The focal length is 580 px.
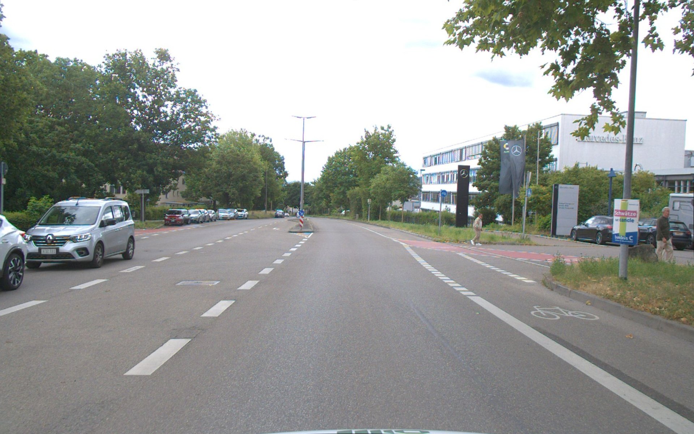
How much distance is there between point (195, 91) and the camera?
5902 centimetres

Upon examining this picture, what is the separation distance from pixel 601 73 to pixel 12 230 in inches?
438

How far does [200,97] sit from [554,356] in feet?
180

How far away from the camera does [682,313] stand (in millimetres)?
8015

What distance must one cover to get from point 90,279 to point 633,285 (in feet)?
35.9

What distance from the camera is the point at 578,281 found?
1127 cm

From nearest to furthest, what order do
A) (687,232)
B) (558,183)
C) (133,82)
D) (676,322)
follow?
(676,322) < (687,232) < (558,183) < (133,82)

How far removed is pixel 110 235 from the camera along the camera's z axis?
16.2 meters

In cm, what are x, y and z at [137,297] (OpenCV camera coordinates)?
(-377, 140, 1023)

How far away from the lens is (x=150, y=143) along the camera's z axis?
53.8 meters

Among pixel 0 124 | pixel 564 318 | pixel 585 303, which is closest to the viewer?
pixel 564 318

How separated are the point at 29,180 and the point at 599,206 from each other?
4107cm

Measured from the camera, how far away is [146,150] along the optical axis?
2134 inches

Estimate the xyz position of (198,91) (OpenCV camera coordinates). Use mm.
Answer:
(-15604, -11797, 59272)

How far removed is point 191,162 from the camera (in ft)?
187

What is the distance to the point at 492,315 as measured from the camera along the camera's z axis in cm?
870

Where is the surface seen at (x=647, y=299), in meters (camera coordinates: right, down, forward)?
(4.61, 1.29, 9.15)

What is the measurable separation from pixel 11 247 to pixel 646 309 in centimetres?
1109

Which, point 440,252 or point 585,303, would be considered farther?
point 440,252

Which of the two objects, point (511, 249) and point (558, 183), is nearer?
point (511, 249)

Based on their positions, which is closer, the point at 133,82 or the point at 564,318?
the point at 564,318

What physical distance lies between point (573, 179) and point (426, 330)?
33.7 metres

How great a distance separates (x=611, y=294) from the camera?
9.77m
